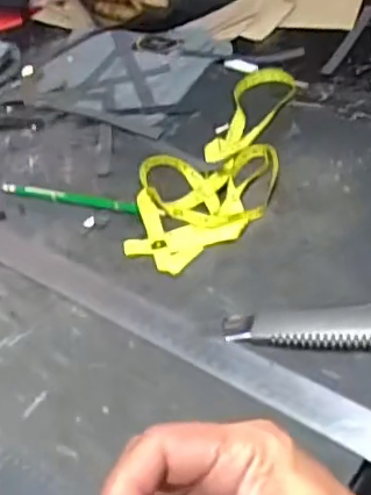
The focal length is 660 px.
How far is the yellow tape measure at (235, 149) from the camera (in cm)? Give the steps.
Endpoints: (123, 244), (282, 108)
True span ≈ 18.6 cm
Apparent span = sqrt((282 - 123)^2 + (244 - 108)^2) = 209 px
Distance from the camera = focal length * true span / apparent span = 660 * 18.6 / 209 = 58.7 cm
